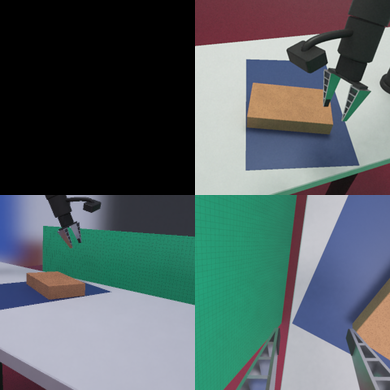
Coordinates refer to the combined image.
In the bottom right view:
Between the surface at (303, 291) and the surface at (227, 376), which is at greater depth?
The surface at (227, 376)
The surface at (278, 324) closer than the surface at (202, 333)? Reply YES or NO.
NO
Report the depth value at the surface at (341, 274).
0.262 m
